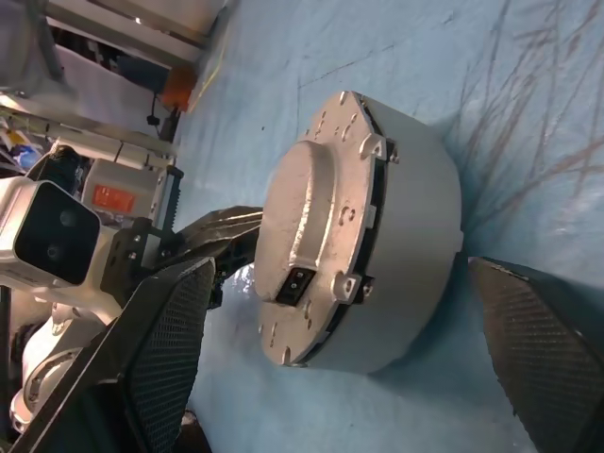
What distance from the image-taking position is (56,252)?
0.167 metres

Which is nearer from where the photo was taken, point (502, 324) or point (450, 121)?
point (502, 324)

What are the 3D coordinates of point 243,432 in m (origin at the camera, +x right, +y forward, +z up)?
(-0.032, 0.228, -0.127)

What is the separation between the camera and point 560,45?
0.352ft

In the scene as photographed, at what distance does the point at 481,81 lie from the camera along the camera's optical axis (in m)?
0.129

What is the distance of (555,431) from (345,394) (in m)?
0.095

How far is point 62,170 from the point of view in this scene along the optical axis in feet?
0.657

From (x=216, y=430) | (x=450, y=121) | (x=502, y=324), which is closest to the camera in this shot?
(x=502, y=324)

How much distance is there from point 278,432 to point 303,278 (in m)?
0.125

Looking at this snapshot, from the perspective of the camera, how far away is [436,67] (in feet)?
0.501

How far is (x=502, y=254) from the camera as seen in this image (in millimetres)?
106

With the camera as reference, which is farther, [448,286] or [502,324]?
[448,286]

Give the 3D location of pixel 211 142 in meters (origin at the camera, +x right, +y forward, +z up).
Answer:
(-0.124, 0.550, 0.124)

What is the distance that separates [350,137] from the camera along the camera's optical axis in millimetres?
103

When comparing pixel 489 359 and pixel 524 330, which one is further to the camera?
pixel 489 359

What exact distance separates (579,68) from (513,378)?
3.32 inches

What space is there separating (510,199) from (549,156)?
1.5 centimetres

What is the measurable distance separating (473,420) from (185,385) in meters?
0.076

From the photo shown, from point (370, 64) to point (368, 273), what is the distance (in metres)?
0.148

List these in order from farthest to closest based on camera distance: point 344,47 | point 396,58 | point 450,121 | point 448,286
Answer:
point 344,47, point 396,58, point 450,121, point 448,286

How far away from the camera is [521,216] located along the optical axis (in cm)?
10.5

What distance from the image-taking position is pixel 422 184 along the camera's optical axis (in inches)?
3.85

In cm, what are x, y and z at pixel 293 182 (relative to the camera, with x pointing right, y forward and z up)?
(-0.1, 11.3, 1.3)
